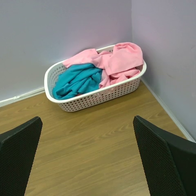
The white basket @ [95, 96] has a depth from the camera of 52.7cm.
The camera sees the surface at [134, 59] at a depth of 55.7cm.
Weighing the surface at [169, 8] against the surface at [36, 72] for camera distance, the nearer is the surface at [169, 8].
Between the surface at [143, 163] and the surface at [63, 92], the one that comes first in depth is the surface at [143, 163].
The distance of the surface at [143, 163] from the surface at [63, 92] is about 43.5cm.
